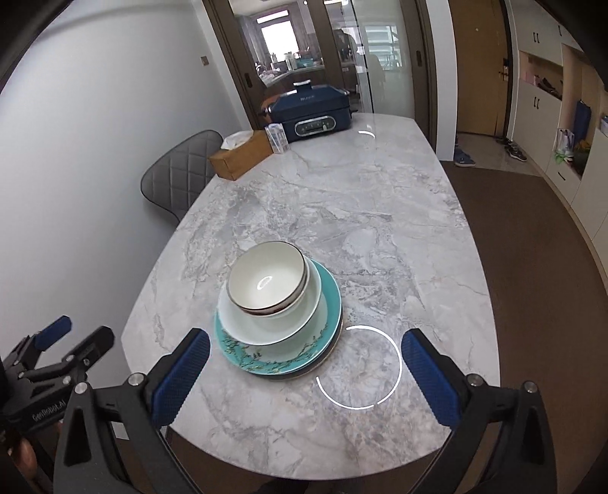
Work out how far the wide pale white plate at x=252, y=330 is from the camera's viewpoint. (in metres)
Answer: 0.305 m
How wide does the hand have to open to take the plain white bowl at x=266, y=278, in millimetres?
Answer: 115 mm
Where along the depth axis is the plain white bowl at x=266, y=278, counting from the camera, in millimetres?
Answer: 325 mm
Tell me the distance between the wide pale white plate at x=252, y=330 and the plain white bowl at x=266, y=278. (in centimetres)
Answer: 7.5 cm
